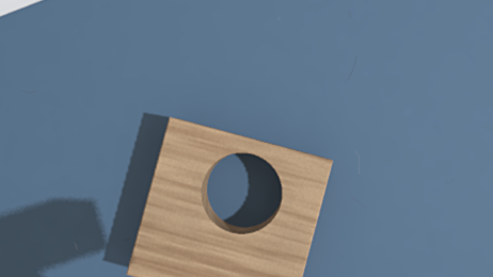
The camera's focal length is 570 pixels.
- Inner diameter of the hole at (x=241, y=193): 0.03 metres
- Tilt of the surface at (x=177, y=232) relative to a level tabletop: 0°
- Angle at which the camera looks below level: 86°
